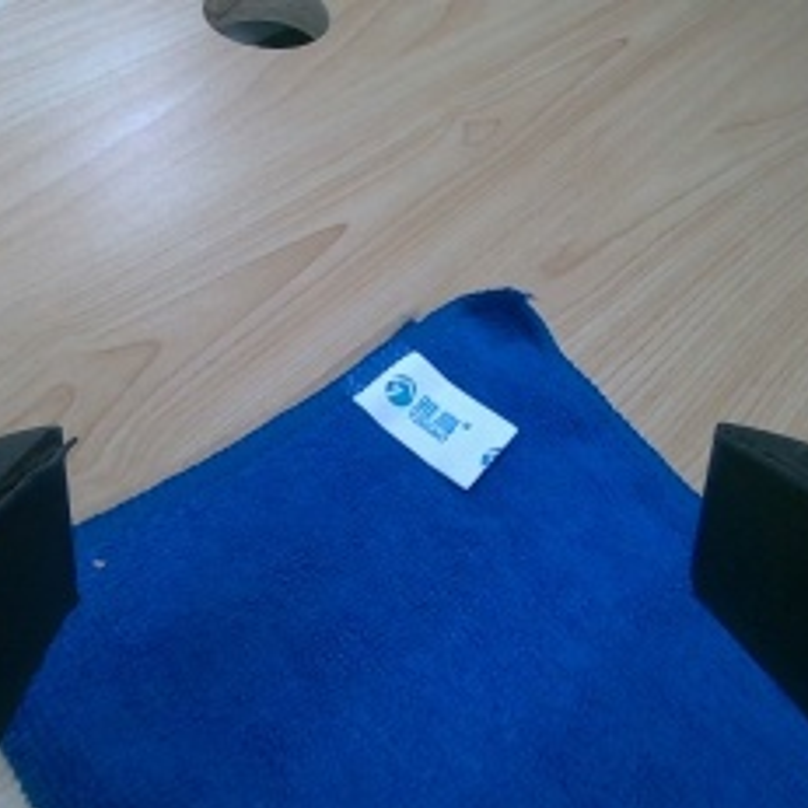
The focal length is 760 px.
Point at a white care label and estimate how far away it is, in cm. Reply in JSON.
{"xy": [428, 410], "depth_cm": 18.7}
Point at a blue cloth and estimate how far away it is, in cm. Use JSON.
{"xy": [376, 655], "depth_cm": 16.0}
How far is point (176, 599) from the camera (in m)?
0.16
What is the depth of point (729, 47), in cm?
32.0
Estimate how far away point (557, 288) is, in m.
0.23
